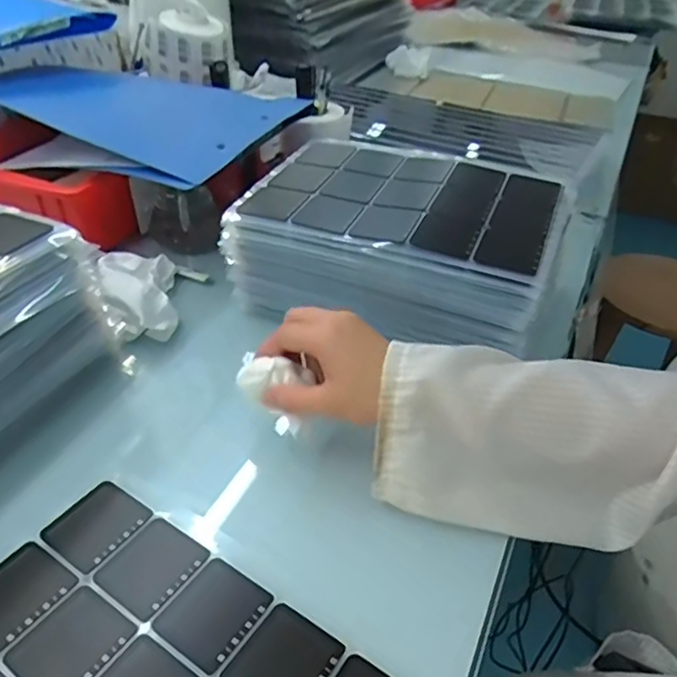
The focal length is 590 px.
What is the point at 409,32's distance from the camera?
4.751ft

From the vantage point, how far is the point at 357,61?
1282 millimetres

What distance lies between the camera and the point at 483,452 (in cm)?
39.0

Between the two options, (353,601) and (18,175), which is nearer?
(353,601)

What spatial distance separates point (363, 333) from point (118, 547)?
213mm

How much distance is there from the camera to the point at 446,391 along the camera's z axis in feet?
1.230

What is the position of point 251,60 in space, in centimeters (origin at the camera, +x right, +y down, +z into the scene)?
(-16.0, -51.8, 113.9)

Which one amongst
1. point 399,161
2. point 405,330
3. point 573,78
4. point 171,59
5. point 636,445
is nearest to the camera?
point 636,445

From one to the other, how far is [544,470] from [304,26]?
926mm

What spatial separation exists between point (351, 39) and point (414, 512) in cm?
110.5

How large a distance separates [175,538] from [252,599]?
0.069m

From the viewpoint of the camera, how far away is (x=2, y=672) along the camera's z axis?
321mm

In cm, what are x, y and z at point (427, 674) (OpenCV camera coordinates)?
(5.0, 18.6, 32.1)

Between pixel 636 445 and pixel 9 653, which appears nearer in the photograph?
pixel 9 653

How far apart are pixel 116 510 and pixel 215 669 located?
134mm

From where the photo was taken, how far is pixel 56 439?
50.0 centimetres

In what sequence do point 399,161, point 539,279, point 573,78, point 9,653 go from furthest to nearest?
point 573,78, point 399,161, point 539,279, point 9,653

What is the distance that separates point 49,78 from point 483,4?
1598 mm

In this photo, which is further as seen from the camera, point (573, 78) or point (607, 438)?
point (573, 78)

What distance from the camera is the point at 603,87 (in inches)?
55.25

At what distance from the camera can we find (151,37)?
84.0 cm

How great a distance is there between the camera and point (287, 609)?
1.154 feet

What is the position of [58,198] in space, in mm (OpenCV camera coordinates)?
(-281, -140, 614)
